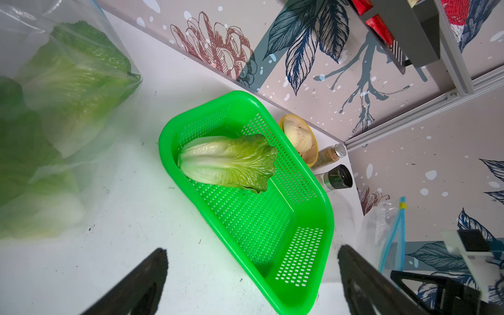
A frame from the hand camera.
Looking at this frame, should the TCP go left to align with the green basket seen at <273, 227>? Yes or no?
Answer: No
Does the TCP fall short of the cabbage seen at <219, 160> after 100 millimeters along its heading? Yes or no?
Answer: Yes
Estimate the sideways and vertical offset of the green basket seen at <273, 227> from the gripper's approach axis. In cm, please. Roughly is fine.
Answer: 6 centimeters to the right, then 26 centimeters down
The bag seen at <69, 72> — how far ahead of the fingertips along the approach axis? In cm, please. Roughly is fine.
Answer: 17 centimeters
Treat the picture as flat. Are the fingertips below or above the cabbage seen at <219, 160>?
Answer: Below
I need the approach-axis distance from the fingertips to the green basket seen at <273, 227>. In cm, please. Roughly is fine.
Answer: 25 centimeters
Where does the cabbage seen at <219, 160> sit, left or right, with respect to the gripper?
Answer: Left
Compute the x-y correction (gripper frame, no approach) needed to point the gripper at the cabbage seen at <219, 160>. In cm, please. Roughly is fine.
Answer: 5 centimeters to the left, then 6 centimeters down
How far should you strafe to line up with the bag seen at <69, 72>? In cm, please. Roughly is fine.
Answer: 22 centimeters to the left
